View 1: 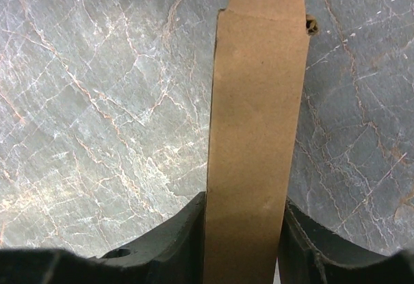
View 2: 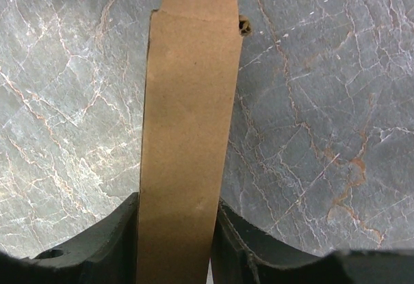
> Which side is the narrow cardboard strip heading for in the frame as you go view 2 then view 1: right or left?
right
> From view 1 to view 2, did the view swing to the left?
no
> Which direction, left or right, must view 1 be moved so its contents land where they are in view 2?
left
